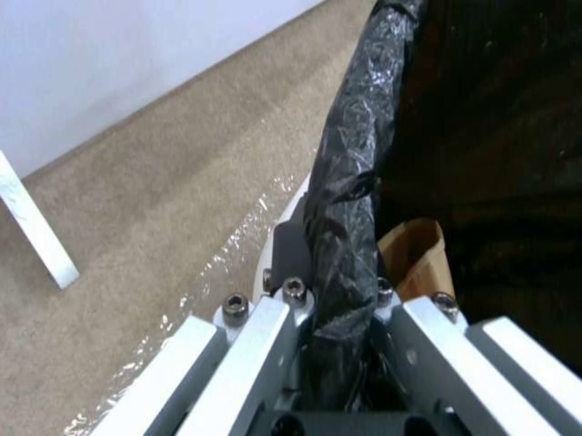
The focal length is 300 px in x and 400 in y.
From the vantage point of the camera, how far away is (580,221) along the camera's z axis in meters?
0.171

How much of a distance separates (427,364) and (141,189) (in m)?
0.495

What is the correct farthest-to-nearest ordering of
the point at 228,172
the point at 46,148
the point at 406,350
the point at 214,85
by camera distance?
1. the point at 214,85
2. the point at 228,172
3. the point at 46,148
4. the point at 406,350

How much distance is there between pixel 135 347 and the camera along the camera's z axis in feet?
1.287

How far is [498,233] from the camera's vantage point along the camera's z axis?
221 millimetres

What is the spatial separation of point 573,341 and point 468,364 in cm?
18.9

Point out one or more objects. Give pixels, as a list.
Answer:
- thin crinkly glossy black bag [345,181]

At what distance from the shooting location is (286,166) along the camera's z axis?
23.27 inches

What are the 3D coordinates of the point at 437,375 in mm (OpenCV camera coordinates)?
(36, 29, 73)

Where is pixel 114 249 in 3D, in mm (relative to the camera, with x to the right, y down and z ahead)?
(-254, 36, 434)

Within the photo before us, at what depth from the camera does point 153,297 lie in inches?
16.66

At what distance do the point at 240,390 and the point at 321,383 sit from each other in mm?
36

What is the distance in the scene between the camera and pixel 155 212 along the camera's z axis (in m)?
0.474

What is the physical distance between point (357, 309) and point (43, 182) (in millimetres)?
523

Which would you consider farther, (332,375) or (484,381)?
(332,375)

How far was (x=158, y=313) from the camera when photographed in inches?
16.40

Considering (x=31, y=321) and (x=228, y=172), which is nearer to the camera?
(x=31, y=321)

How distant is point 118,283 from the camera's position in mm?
417
